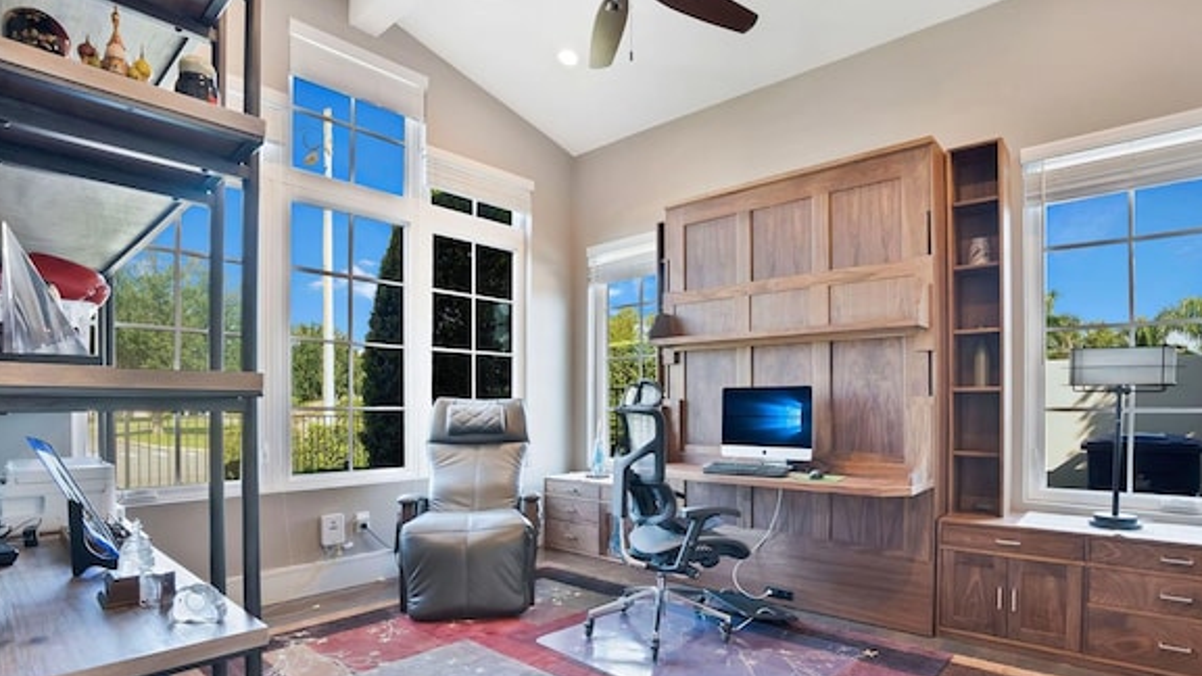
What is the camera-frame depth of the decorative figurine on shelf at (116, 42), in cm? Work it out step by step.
Opposite edges: (112, 10), (124, 76)
Actual span parallel to the image plane ≈ 10.5 cm
Span in the image = √((124 − 112)² + (76 − 10)²) = 67 px
Focal length ≈ 630 px
Depth = focal length × actual span ÷ span in the image = 630 × 10.5 ÷ 67 = 98.7 cm
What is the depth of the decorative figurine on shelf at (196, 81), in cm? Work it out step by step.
Opposite edges: (196, 54), (196, 98)
Actual span parallel to the image plane ≈ 7.1 cm
Span in the image = 98 − 54 = 44 px
Depth = focal length × actual span ÷ span in the image = 630 × 7.1 ÷ 44 = 101.7 cm
